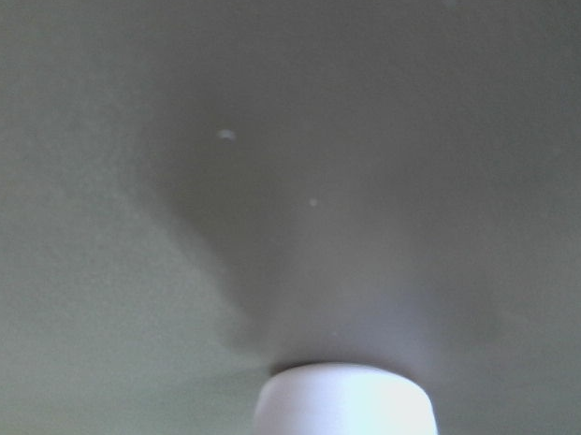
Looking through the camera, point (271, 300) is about eleven centimetres away.
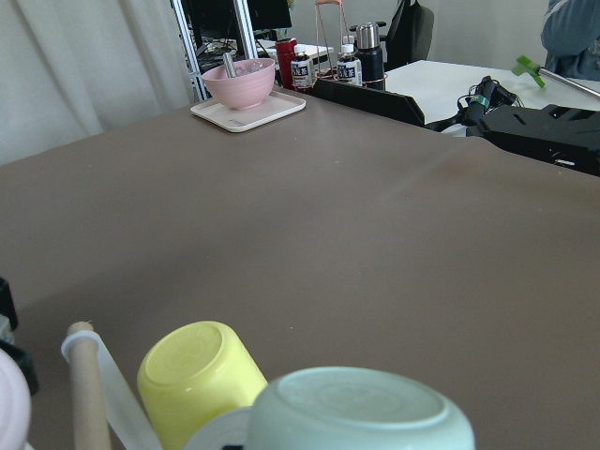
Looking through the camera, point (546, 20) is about one hundred twenty-seven centimetres away.
